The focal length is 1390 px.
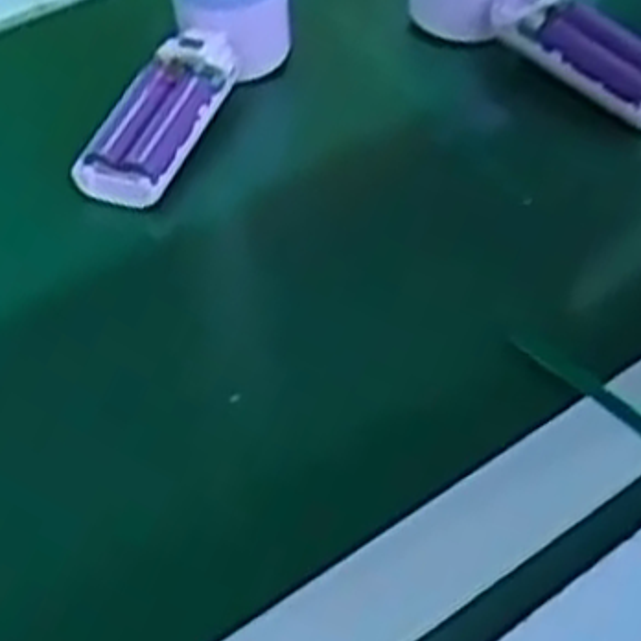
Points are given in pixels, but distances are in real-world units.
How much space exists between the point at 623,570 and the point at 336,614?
0.314 feet

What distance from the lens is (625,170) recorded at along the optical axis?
3.709 feet

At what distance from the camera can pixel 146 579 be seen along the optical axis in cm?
61.7

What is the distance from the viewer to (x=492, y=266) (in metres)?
1.301

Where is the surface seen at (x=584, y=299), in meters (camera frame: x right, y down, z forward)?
(0.263, -0.020, 1.389)

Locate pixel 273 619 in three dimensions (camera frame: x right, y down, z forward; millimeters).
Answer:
(-16, 99, 453)

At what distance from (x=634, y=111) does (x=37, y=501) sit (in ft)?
1.102

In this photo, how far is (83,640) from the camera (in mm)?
641

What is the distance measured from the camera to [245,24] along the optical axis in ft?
2.266

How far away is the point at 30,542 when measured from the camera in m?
0.618

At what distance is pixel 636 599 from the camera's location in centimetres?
43.8

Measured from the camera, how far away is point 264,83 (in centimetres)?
72.4

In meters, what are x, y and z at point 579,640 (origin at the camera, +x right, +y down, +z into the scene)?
(0.081, 0.100, 0.426)

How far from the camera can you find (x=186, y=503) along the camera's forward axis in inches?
23.37
